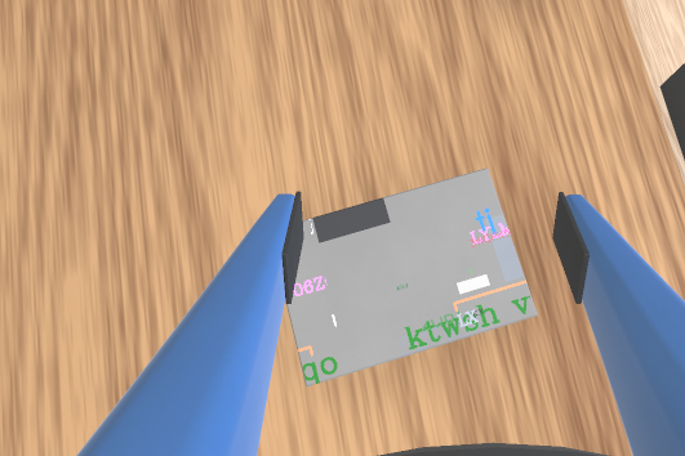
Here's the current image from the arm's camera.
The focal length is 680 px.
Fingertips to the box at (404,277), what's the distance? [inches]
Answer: It's 9 inches.
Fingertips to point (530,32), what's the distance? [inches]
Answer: It's 13 inches.
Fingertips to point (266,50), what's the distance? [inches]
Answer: It's 13 inches.
